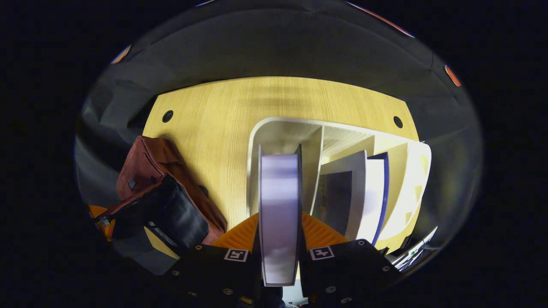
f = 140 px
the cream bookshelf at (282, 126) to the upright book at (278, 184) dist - 9 centimeters
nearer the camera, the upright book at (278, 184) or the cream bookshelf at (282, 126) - The upright book
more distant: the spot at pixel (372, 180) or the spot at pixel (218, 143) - The spot at pixel (218, 143)
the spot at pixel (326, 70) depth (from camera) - 30 centimeters
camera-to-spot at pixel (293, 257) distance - 9 centimeters
